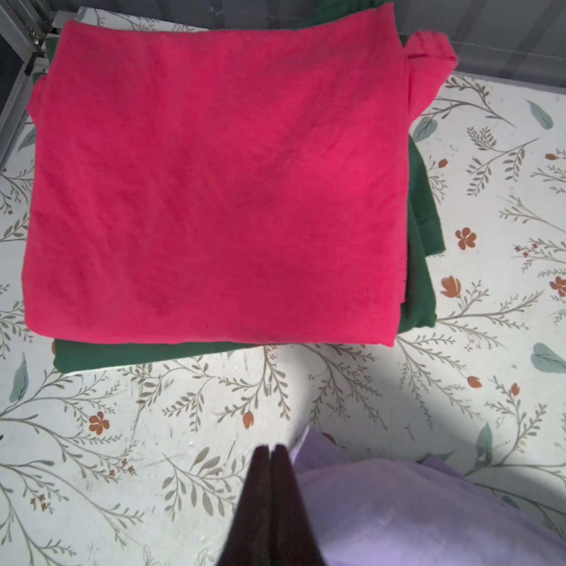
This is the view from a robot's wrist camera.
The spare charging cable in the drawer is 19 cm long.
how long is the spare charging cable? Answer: The spare charging cable is 19 cm long.
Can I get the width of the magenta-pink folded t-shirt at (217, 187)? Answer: Approximately 0.217 m.
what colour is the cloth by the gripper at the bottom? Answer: It's pale purple.
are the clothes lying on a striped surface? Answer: No, the surface they're on has a floral and leaf pattern, not stripes.
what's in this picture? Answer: Folded clothes are stacked on a floral-patterned surface, with a pale purple cloth at the bottom near the dark gripper tip.
